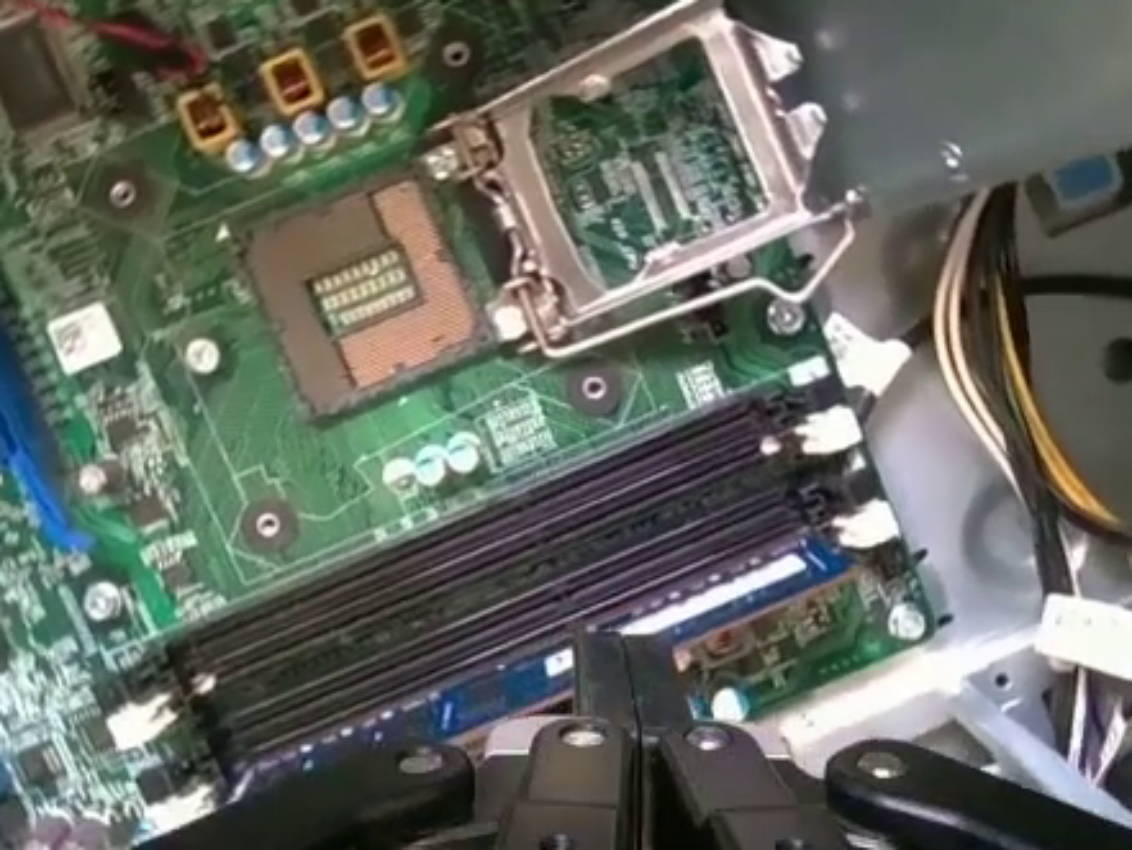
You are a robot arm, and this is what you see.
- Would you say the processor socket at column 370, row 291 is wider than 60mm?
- nope
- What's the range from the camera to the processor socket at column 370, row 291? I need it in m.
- 0.212m
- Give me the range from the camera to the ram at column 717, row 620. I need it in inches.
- 7.6in
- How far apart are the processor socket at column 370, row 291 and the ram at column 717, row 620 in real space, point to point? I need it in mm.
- 96mm
